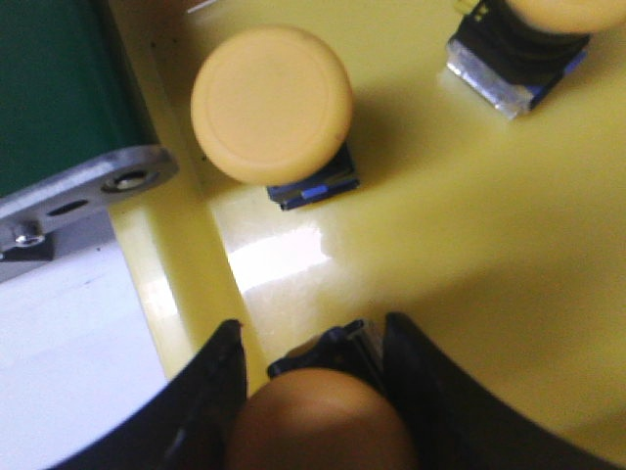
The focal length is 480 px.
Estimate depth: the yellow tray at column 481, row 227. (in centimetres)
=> Close to 17.5 centimetres.
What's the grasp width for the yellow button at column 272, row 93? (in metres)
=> Around 0.038 metres across.
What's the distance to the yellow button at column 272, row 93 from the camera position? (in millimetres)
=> 111 millimetres from the camera.
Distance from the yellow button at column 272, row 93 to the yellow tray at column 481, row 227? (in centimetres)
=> My estimate is 10.1 centimetres.
